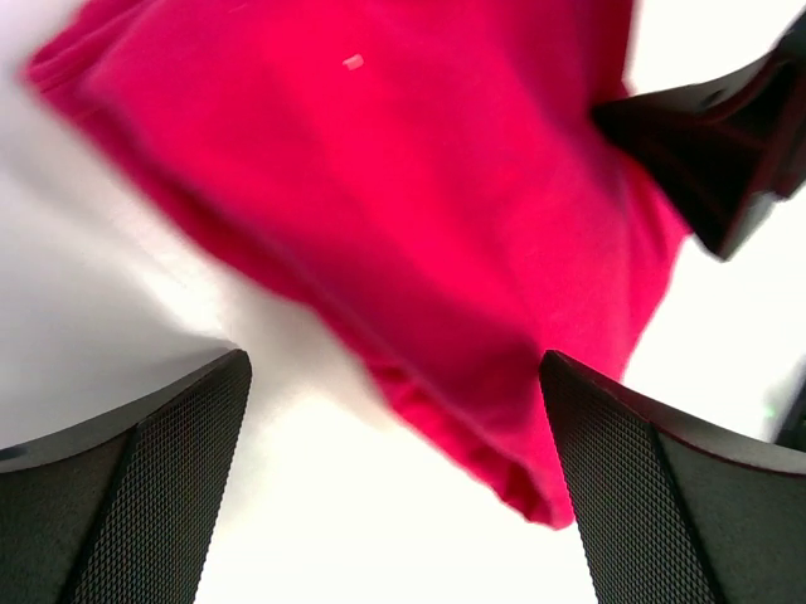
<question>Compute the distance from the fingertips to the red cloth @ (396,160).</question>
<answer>~0.060 metres.</answer>
